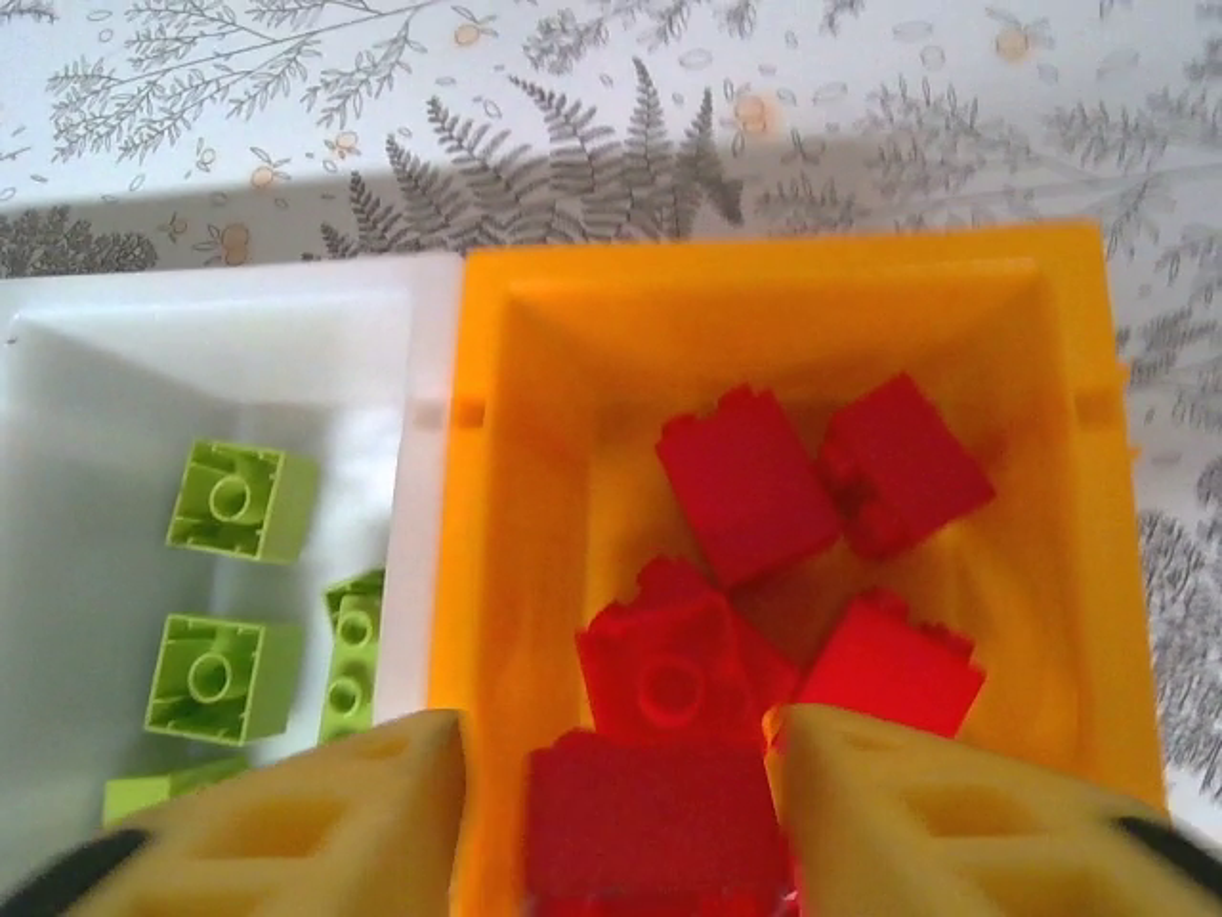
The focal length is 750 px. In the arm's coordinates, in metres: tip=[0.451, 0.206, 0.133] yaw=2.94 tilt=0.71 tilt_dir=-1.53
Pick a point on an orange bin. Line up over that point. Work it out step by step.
Orange bin: pixel (764, 258)
Going straight down, the gripper lands at: (682, 707)
Offset right in the image ≈ 0.023 m
Offset up in the image ≈ 0.082 m
Image right, in the arm's axes = (cos(yaw), sin(yaw)) = (cos(2.94), sin(2.94)) = (-0.980, 0.200)
Image up, in the arm's axes = (-sin(yaw), cos(yaw)) = (-0.200, -0.980)
Move = offset right * image right + offset up * image up = 0.023 * (-0.980, 0.200) + 0.082 * (-0.200, -0.980) = (-0.039, -0.076) m
Goal = tip + move = (0.451, 0.206) + (-0.039, -0.076) = (0.412, 0.130) m
Distance to move = sqrt((-0.039)^2 + (-0.076)^2) = 0.085 m
Lined up before moving (within 0.02 m)? 0.085 >= 0.02, so no
